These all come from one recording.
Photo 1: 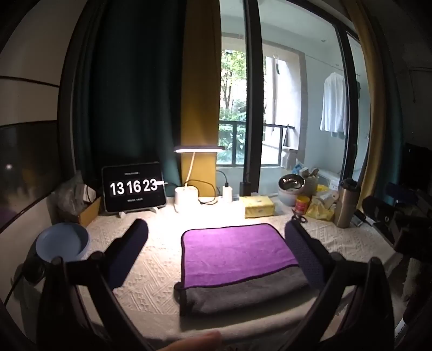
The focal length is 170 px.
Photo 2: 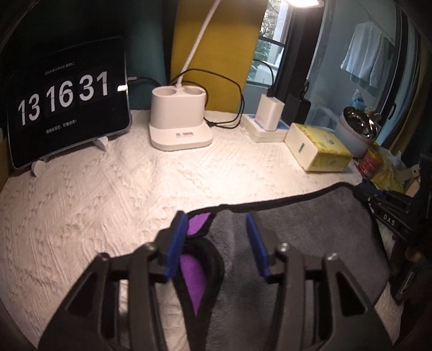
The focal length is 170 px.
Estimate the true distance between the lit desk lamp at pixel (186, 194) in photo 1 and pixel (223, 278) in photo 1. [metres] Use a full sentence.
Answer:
The real-world distance between the lit desk lamp at pixel (186, 194) in photo 1 and pixel (223, 278) in photo 1 is approximately 0.377 m.
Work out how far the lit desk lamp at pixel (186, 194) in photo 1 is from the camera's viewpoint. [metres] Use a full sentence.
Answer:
In camera coordinates, the lit desk lamp at pixel (186, 194) in photo 1 has a depth of 0.636 m.
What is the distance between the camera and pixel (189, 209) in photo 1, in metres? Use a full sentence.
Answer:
Relative to the camera, pixel (189, 209) in photo 1 sits at a depth of 0.625 m.
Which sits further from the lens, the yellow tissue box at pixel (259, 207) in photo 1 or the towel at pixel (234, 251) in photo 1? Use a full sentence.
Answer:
Checking the towel at pixel (234, 251) in photo 1 against the yellow tissue box at pixel (259, 207) in photo 1, the farther from the camera turns out to be the yellow tissue box.
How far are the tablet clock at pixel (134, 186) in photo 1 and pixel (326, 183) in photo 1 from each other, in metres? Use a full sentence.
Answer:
The actual distance between the tablet clock at pixel (134, 186) in photo 1 and pixel (326, 183) in photo 1 is close to 2.409 m.
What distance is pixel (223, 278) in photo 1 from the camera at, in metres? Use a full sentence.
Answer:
The z-distance from the camera to pixel (223, 278) in photo 1 is 0.316 m.
